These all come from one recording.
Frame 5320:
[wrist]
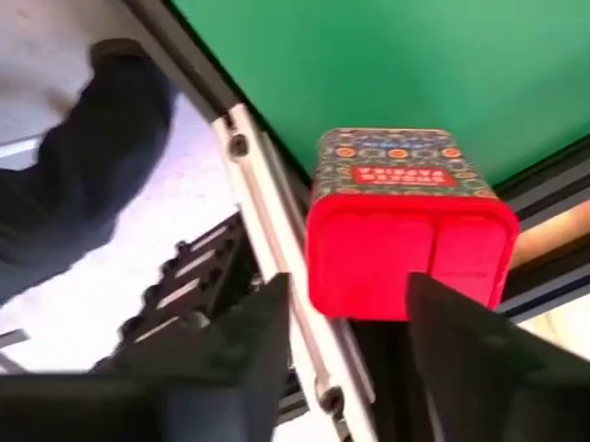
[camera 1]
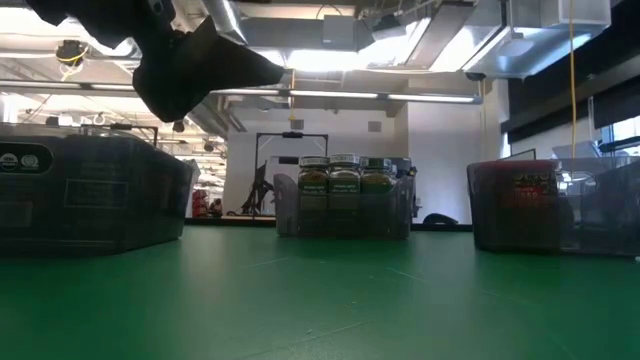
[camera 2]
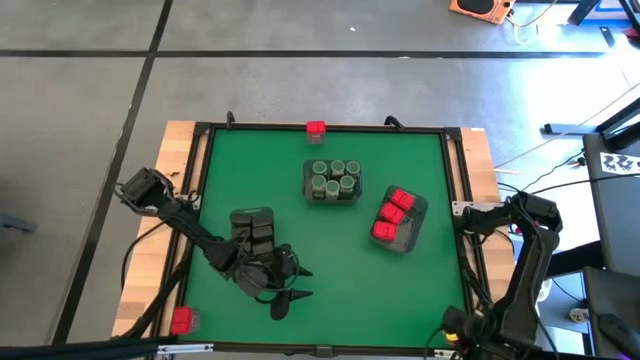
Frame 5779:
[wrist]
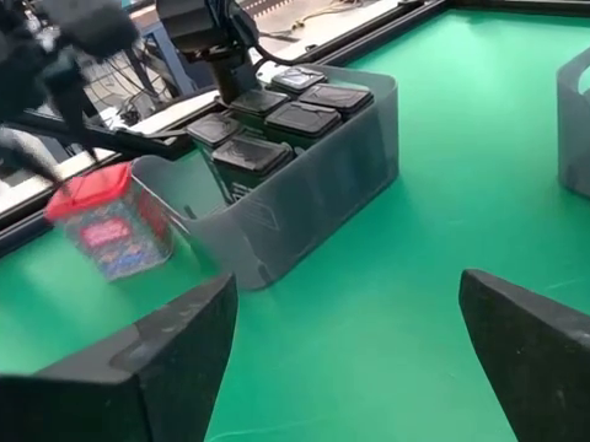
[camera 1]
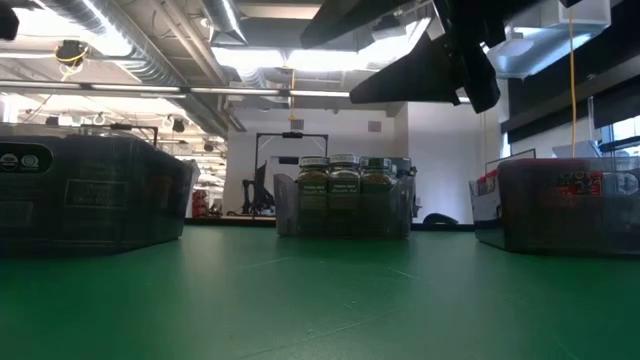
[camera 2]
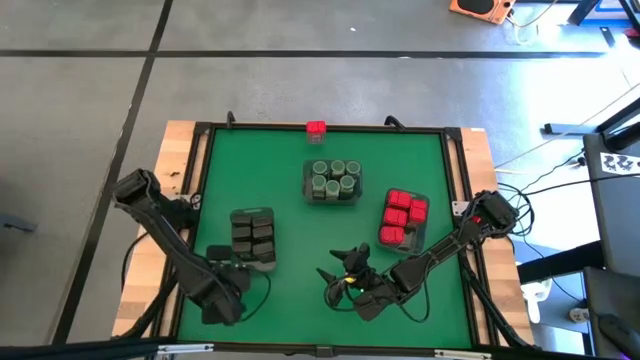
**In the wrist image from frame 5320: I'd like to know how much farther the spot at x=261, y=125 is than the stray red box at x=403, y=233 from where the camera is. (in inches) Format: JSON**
{"result_in": 3.2}

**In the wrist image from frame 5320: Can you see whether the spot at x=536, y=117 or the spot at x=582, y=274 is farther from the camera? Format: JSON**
{"result": "spot at x=582, y=274"}

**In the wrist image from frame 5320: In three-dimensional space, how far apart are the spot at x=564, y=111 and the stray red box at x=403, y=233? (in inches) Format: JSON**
{"result_in": 4.8}

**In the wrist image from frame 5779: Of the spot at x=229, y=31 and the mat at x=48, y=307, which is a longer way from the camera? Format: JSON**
{"result": "spot at x=229, y=31"}

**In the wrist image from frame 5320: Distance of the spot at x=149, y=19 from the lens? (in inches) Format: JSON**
{"result_in": 6.9}

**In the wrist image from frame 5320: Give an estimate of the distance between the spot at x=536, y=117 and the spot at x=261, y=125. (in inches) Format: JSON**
{"result_in": 5.0}

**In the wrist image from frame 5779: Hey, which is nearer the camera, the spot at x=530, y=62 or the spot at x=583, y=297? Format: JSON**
{"result": "spot at x=583, y=297"}

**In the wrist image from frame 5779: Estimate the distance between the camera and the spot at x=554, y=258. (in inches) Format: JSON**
{"result_in": 9.4}

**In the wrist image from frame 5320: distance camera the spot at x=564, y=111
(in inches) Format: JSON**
{"result_in": 6.7}

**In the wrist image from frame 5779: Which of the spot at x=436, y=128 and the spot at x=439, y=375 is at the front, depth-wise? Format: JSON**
{"result": "spot at x=439, y=375"}

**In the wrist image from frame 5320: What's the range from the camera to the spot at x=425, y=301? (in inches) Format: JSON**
{"result_in": 3.4}

